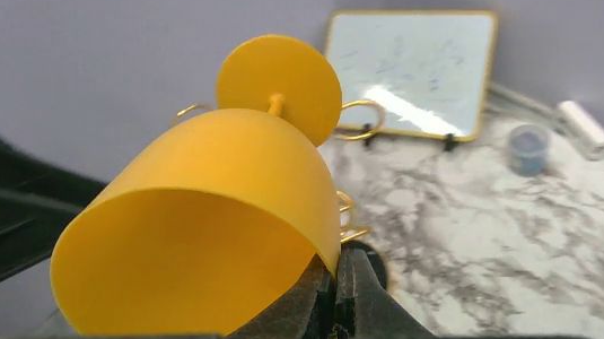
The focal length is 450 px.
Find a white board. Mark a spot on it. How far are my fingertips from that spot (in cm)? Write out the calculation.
Where the fingertips would meet: pixel (339, 256), depth ≈ 14.9 cm
White board: pixel (421, 63), depth ≈ 74.4 cm
Forward = object depth - fingertip depth = 74.4 - 14.9 = 59.5 cm
Right of the fingertips ≈ 11.0 cm
Down from the fingertips ≈ -25.0 cm
Straight-line distance = √(forward² + right² + down²) = √(59.5² + 11.0² + (-25.0)²) = 65.5 cm
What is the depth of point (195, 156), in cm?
12.3
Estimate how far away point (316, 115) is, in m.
0.271
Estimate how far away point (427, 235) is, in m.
0.662
